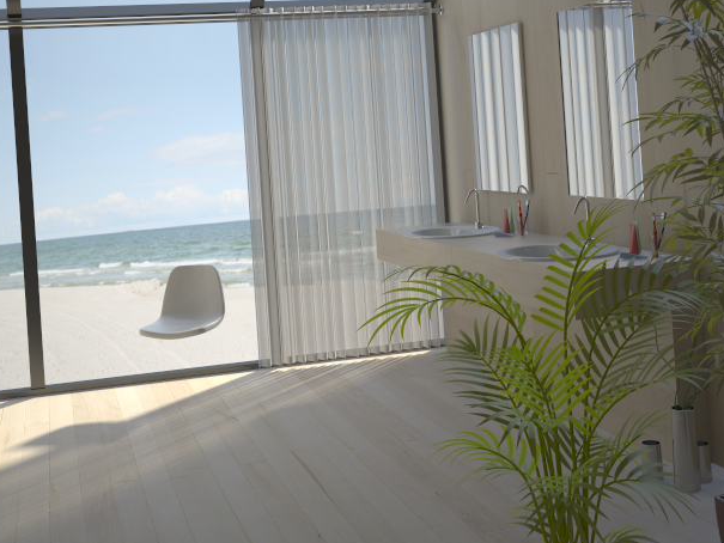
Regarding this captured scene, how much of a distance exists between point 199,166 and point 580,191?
11.8m

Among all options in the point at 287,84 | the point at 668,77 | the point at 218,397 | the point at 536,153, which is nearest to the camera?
the point at 668,77

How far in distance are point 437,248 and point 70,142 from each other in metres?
11.6

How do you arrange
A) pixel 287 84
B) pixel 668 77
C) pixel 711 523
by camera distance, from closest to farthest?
1. pixel 711 523
2. pixel 668 77
3. pixel 287 84

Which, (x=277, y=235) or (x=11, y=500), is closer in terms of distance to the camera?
(x=11, y=500)

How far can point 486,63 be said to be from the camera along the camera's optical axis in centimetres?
569

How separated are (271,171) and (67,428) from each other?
185 cm

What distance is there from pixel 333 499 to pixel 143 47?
12.9 metres

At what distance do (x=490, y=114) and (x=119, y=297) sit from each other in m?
11.4

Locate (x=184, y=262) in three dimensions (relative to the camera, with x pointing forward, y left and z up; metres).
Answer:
(16.29, 2.72, 0.14)

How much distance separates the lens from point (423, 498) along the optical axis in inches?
157

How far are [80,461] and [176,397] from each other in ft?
3.56

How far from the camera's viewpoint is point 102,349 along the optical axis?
53.1ft

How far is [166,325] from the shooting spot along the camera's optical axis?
5.67 metres

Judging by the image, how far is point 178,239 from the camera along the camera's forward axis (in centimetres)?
1624

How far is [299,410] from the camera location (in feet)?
17.4

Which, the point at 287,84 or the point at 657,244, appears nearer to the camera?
the point at 657,244

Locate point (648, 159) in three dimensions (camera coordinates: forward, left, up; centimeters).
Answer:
(433, -117, 46)

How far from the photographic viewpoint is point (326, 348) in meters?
6.29

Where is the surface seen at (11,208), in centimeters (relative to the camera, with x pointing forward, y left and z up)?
(1554, 519, 92)

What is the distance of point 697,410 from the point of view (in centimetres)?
414

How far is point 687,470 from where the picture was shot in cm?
386

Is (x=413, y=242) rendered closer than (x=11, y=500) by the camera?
No
